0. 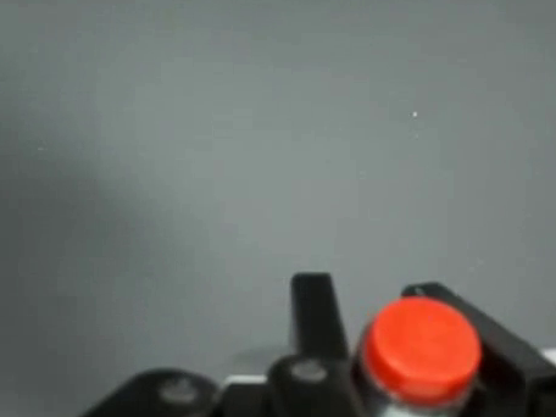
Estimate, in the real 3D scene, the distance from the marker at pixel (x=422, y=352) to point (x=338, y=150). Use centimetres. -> ~22 cm.
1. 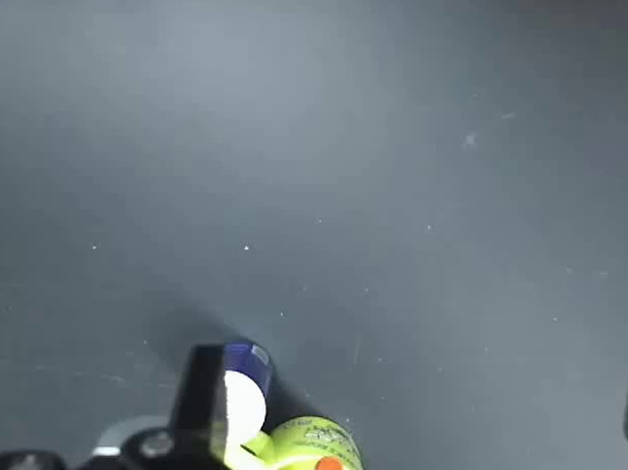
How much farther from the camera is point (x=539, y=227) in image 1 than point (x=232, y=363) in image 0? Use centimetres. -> 26 cm.
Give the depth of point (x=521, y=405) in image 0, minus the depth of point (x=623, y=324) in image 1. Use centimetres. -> -47 cm.
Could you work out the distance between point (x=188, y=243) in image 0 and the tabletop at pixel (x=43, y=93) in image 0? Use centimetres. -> ~8 cm.
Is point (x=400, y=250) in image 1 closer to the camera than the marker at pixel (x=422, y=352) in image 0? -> No.
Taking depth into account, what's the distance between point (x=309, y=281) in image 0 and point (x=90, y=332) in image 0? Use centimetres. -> ~18 cm.
